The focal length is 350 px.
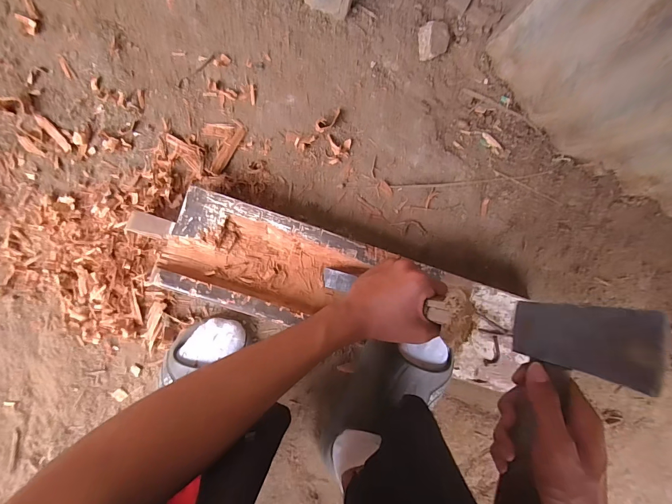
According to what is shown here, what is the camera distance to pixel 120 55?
0.463m

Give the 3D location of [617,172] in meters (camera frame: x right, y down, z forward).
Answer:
(0.449, -0.127, 0.551)

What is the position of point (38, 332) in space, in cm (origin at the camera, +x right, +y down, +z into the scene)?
(-39.8, 10.8, 46.3)

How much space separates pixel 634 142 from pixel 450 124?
245 millimetres

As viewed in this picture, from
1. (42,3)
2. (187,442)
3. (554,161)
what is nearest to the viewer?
(187,442)

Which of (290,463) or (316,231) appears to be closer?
(316,231)

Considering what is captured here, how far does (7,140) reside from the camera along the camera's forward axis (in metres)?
0.451

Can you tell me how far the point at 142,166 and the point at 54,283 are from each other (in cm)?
19.5

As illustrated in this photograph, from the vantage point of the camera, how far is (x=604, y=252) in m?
0.576

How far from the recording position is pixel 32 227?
45.8cm

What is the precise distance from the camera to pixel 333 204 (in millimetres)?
512

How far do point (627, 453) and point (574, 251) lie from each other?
351mm

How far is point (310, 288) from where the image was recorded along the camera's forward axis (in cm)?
48.1

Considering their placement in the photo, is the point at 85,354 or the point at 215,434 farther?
the point at 85,354

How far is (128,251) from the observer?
46.9 centimetres

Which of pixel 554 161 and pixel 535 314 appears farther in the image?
pixel 554 161

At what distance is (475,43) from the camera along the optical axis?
547mm

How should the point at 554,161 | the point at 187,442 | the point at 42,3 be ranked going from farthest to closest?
1. the point at 554,161
2. the point at 42,3
3. the point at 187,442

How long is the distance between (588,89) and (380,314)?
1.340 feet

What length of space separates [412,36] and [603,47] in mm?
248

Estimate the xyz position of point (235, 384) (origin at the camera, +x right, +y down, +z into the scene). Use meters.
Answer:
(-0.087, 0.114, 0.298)

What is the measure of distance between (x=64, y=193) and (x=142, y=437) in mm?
377

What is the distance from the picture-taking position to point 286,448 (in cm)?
52.0
